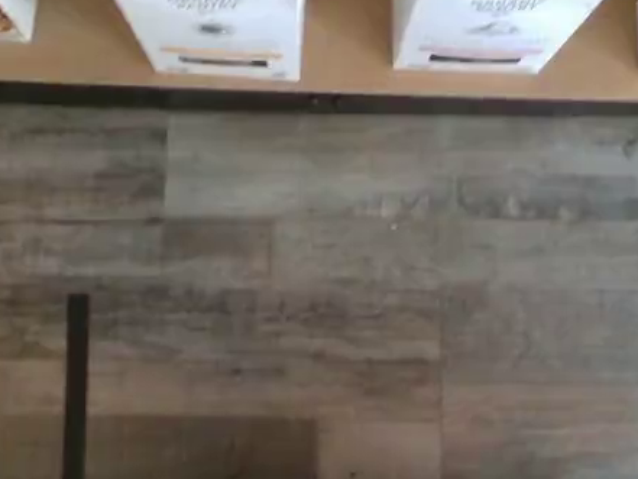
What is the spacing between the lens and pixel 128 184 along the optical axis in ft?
2.56

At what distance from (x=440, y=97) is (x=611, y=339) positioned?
10.18 inches

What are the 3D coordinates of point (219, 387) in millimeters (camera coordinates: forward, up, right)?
(758, -128, -87)

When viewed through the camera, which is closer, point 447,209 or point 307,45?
point 307,45

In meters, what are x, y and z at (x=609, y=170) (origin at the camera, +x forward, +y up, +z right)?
(0.787, 0.062, 0.261)

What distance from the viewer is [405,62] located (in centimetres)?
70.2

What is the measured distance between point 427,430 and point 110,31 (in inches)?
16.94

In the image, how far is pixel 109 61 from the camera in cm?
71.7

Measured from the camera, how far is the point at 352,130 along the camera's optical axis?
2.587 feet

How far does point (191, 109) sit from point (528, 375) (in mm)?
380

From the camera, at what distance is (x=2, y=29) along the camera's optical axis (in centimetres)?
68.8

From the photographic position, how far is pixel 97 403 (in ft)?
2.48

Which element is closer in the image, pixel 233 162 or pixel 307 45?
pixel 307 45

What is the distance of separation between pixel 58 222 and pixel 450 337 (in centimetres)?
36.1

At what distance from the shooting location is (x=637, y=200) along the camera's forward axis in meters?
0.78

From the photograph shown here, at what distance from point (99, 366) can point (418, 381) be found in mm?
278

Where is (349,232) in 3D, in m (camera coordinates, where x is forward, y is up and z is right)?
(0.776, 0.006, 0.027)

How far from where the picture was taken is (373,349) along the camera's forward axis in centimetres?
76.3

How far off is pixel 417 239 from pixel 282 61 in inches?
8.18

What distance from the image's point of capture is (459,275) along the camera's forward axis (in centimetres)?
77.2
